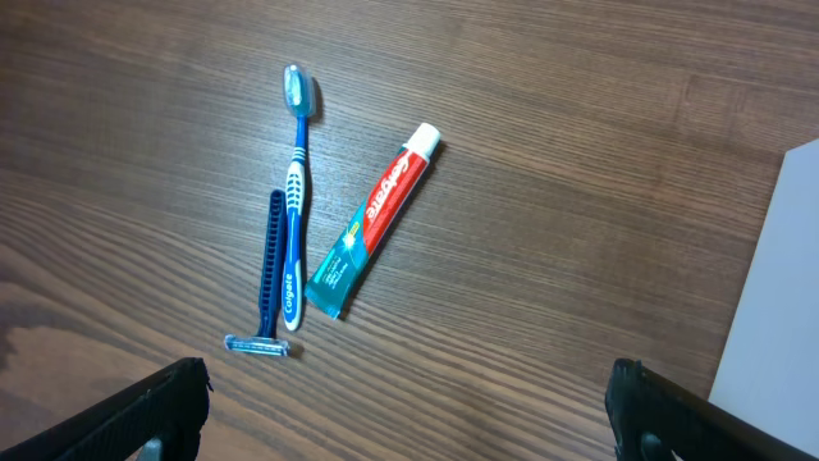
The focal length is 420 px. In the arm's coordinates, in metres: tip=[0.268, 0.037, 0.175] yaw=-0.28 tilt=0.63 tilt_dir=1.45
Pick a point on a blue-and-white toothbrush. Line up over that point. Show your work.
Blue-and-white toothbrush: pixel (300, 97)
Where the gripper would land: (439, 328)
Offset right in the image ≈ -0.099 m
Offset up in the image ≈ 0.160 m
Image right, in the arm's axes = (cos(yaw), sin(yaw)) = (cos(-0.28), sin(-0.28)) = (0.961, -0.276)
Image up, in the arm's axes = (-sin(yaw), cos(yaw)) = (0.276, 0.961)
Move = offset right * image right + offset up * image up = -0.099 * (0.961, -0.276) + 0.160 * (0.276, 0.961) = (-0.051, 0.181) m
Goal = tip + move = (0.268, 0.037) + (-0.051, 0.181) = (0.217, 0.218) m
Length of the move = sqrt((-0.051)^2 + 0.181^2) = 0.188 m
Lined up to begin with (within 0.02 m)? 0.188 >= 0.02, so no
